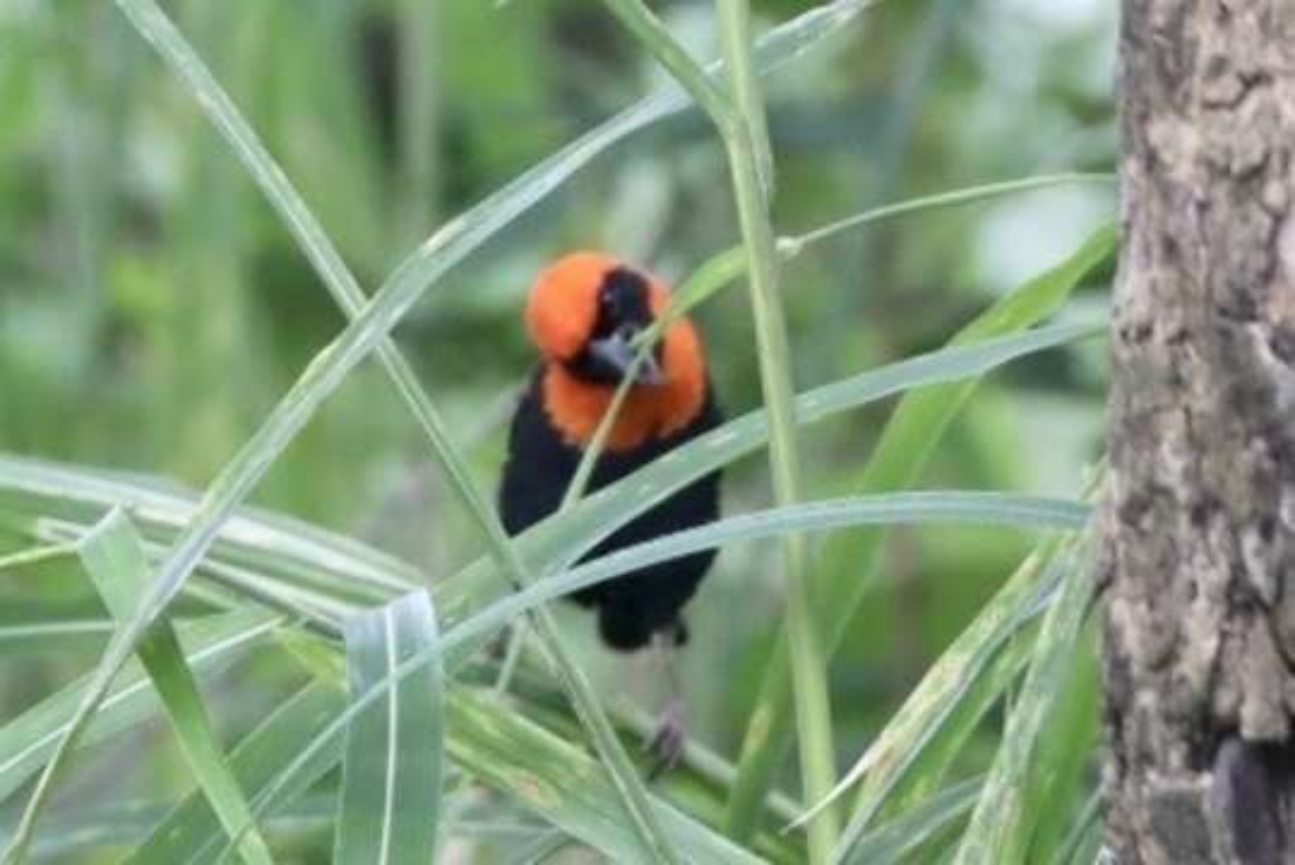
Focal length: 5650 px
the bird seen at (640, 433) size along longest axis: 0.4 feet
